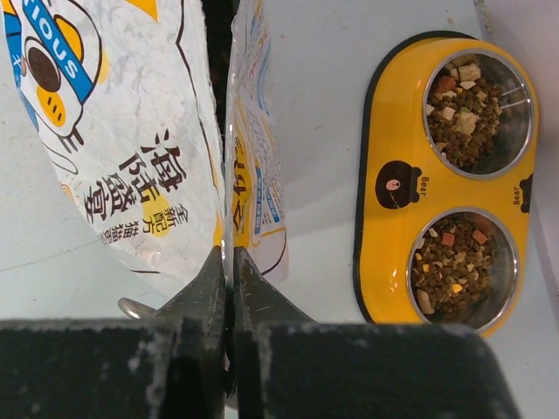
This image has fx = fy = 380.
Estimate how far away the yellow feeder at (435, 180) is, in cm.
41.5
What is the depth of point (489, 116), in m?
0.417
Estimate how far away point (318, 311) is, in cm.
41.6
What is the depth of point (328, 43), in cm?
41.5
